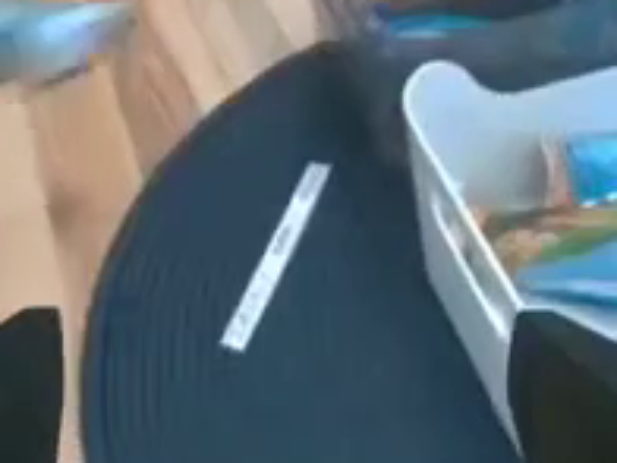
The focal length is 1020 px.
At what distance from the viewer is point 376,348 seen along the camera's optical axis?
0.376 meters

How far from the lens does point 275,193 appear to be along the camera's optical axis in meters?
0.428

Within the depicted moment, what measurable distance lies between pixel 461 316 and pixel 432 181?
0.054 metres

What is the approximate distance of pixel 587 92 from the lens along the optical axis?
38.3 centimetres

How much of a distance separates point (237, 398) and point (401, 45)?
0.447 ft

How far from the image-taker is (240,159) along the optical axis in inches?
17.43

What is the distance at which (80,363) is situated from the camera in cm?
37.8

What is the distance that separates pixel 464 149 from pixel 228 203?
0.103 metres

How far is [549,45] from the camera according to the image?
371 mm

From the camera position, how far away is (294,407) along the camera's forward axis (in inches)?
14.22

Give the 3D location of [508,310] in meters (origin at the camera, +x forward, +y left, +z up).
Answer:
(0.294, -0.054, -0.021)

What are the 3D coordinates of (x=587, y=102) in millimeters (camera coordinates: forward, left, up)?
(385, -100, 48)

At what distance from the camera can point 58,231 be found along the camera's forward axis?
0.425 meters

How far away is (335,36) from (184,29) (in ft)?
0.316

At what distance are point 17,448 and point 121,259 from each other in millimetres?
329

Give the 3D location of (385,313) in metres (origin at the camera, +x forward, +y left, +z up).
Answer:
(0.386, -0.027, -0.030)

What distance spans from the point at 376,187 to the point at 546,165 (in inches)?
2.75

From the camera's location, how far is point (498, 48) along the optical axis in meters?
0.365
